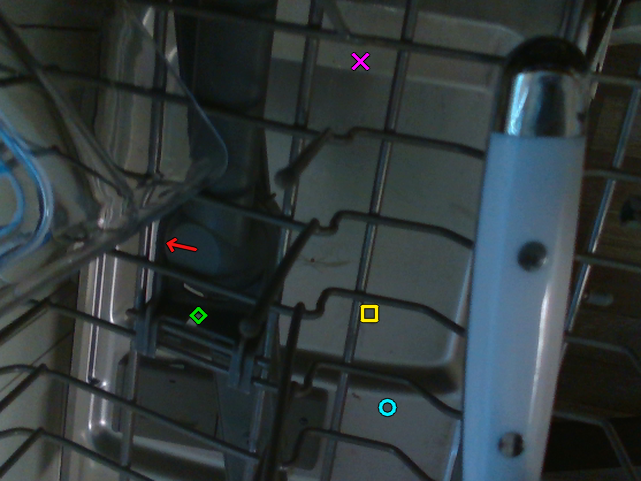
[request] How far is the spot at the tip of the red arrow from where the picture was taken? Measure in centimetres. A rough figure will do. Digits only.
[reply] 28
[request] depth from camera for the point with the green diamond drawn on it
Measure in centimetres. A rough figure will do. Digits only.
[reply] 29
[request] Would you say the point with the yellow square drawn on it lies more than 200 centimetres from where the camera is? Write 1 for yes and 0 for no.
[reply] 0
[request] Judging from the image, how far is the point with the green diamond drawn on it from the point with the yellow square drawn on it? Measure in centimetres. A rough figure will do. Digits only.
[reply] 39
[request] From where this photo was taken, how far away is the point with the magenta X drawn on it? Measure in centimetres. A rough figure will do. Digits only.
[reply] 63
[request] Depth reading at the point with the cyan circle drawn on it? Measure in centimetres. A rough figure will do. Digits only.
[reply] 67
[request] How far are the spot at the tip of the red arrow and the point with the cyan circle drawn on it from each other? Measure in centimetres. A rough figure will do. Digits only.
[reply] 44
